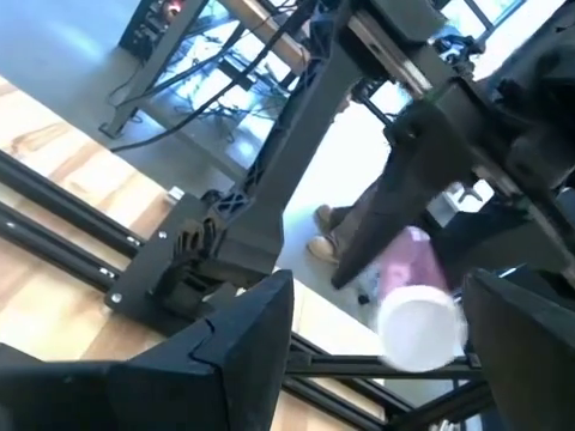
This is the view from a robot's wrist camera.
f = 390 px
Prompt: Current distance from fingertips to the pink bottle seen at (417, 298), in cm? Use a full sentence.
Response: The Euclidean distance from the gripper fingertips to the pink bottle seen at (417, 298) is 1.2 cm.

